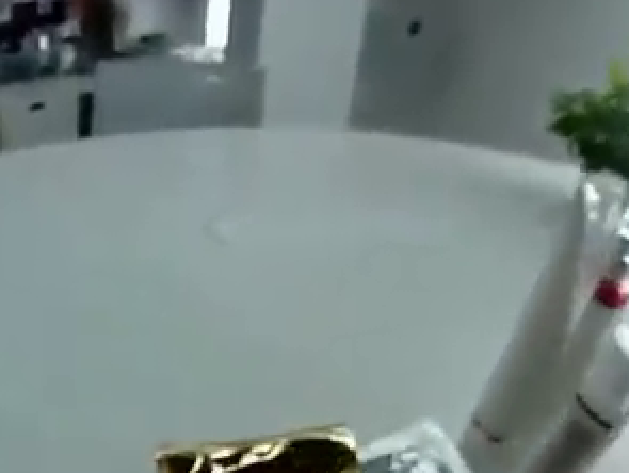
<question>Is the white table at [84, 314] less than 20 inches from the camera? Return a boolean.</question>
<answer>true</answer>
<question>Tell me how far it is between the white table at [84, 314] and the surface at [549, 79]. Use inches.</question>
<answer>108.0 inches</answer>
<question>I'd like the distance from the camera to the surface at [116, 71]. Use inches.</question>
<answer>42.5 inches</answer>
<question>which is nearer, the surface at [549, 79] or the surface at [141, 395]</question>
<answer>the surface at [141, 395]</answer>
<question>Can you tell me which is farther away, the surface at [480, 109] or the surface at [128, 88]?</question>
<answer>the surface at [480, 109]</answer>
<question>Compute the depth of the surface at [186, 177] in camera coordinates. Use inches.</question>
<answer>26.1 inches</answer>
